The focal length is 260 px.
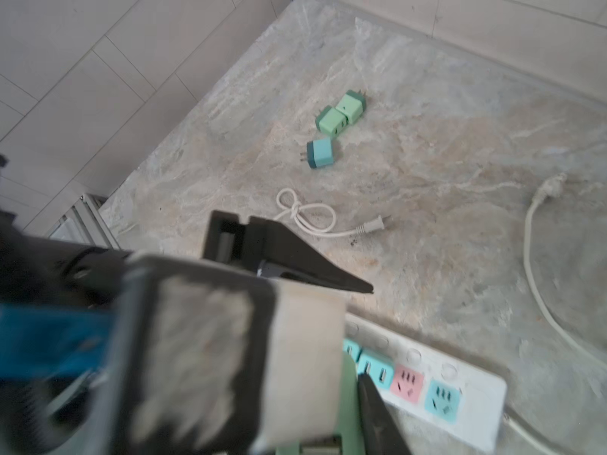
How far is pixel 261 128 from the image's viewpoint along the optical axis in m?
0.580

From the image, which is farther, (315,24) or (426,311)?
(315,24)

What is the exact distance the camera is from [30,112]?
53.6 cm

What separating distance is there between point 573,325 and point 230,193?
0.576 metres

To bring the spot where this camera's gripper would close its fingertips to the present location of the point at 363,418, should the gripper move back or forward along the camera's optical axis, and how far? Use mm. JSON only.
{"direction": "back", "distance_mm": 21}

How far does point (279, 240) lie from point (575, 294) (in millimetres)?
407

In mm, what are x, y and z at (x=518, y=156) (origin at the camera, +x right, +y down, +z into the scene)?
(338, -103, 390)

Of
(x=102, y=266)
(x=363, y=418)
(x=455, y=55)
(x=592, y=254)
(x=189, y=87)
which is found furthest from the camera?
(x=189, y=87)

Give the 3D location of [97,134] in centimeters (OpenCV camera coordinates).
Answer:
(-47.6, -19.9, 62.7)

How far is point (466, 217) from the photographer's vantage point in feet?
1.254

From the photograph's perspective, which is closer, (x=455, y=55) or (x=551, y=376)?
(x=551, y=376)

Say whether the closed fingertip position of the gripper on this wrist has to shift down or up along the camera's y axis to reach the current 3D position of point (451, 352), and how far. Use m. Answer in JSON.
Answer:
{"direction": "down", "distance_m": 0.103}

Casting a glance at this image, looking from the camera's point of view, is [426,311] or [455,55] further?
[455,55]

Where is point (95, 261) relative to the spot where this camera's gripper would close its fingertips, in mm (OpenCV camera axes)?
(-107, -40, 38)

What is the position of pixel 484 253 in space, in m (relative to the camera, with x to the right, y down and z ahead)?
(0.264, 0.036, 0.357)

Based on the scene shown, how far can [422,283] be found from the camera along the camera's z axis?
36.8 cm

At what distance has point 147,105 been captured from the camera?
66.1cm

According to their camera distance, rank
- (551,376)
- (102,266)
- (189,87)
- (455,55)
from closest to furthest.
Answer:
(102,266) → (551,376) → (455,55) → (189,87)

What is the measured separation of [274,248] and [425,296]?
0.302 metres

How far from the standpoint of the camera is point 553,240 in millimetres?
337

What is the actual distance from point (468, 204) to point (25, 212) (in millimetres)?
920

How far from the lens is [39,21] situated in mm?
483

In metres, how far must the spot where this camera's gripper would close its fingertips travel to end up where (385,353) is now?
0.302

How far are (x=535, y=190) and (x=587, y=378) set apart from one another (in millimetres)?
235

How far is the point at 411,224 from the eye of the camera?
0.404 metres

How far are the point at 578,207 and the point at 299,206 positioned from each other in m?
0.418

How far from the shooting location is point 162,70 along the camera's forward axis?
2.112ft
